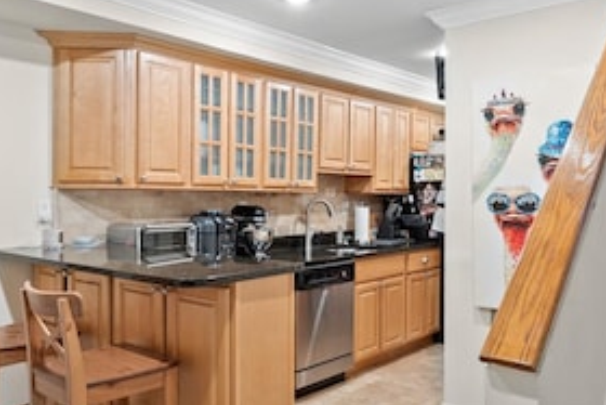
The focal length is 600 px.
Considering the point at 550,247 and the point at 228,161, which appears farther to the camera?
the point at 228,161

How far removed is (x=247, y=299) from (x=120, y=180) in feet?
5.28

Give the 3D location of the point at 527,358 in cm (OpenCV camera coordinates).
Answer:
(45, 32, 119)

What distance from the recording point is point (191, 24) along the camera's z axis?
3.57 metres

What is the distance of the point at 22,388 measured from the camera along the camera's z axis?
3134 millimetres

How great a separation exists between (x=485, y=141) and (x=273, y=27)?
4.91 ft

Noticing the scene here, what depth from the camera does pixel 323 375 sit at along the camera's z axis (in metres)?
4.12

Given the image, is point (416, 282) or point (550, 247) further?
point (416, 282)

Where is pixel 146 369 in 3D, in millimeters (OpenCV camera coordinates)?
(-565, 601, 2058)

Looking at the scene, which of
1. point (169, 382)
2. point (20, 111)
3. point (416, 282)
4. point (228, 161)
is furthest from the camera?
point (416, 282)

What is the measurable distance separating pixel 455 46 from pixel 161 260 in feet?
6.63

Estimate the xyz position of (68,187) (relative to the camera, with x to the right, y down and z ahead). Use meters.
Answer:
(-1.36, -0.07, 3.43)

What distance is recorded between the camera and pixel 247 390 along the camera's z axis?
6.92 ft

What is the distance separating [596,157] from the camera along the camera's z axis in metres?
1.52

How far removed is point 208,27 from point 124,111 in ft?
2.33

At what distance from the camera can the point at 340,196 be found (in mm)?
5621

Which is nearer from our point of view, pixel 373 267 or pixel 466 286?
pixel 466 286

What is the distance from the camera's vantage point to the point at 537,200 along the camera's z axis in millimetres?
3190

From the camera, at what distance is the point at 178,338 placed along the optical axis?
2232mm

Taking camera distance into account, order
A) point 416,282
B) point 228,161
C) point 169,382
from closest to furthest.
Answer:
point 169,382 < point 228,161 < point 416,282

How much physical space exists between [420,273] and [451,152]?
2002mm

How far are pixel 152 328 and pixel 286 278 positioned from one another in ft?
1.91

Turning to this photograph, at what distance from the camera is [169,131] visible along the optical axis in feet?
12.0
